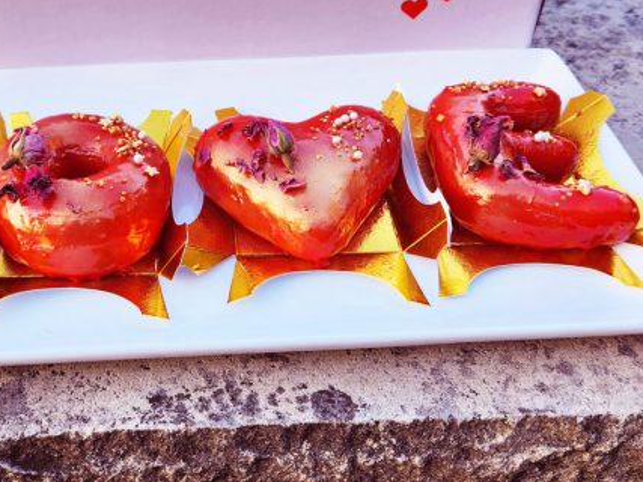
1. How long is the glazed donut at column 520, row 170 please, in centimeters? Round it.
10
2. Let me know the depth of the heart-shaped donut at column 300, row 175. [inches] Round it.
20
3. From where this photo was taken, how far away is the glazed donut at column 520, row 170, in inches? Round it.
21
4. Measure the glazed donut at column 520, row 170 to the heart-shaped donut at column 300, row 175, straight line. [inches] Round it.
4
